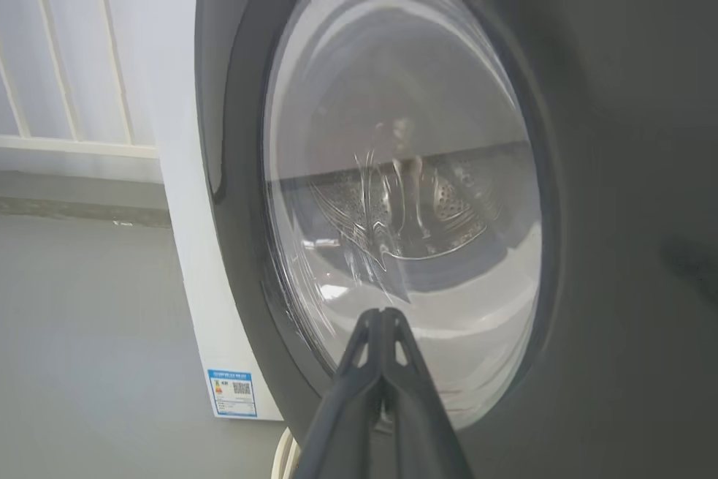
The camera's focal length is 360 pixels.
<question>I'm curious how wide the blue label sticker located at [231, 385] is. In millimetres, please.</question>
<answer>about 66 mm</answer>
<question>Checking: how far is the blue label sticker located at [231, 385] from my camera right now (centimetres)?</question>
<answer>about 56.0 cm</answer>
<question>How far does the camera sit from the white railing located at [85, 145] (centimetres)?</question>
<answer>about 117.4 cm</answer>
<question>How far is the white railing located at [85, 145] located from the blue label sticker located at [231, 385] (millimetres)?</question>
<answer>about 1146 mm</answer>
